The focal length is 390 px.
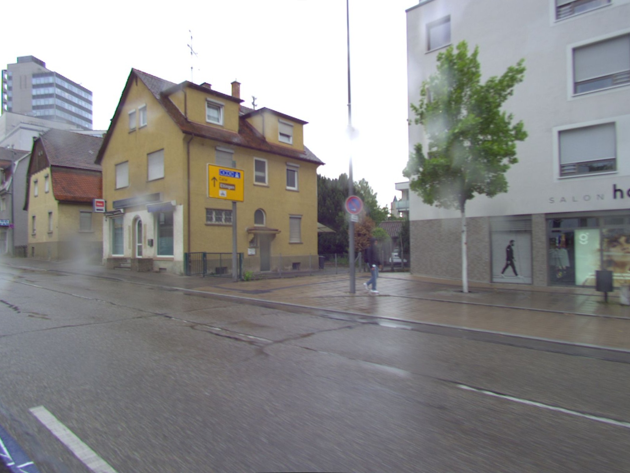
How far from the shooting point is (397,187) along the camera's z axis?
53130 mm

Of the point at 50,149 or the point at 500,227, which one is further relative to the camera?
the point at 50,149

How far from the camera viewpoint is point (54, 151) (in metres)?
31.6

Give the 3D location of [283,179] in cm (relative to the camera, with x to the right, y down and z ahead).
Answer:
(-193, -337, 2381)

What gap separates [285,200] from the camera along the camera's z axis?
78.4 ft

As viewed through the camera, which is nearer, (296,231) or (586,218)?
(586,218)

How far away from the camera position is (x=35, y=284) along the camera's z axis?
16029 millimetres

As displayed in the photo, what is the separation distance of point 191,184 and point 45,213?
20.8m

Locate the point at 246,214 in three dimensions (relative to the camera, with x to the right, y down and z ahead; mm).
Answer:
(-3792, -1183, 21492)

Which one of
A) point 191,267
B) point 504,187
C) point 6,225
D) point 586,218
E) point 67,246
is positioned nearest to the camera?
point 504,187

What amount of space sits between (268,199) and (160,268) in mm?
7030

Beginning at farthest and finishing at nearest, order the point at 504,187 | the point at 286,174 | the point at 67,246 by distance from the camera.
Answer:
the point at 67,246 → the point at 286,174 → the point at 504,187

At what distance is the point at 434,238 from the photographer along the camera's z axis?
731 inches

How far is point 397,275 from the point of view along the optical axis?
19.5 m

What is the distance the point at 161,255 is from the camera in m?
20.0

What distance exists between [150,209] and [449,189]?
1450 cm

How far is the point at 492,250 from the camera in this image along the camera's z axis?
1711 cm

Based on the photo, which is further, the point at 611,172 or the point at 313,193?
the point at 313,193

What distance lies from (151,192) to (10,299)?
988 cm

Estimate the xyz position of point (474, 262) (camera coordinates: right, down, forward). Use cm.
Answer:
(699, 110, 1744)

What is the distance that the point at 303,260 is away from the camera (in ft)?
81.7

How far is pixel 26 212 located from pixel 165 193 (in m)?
24.9

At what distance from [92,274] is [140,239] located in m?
3.04
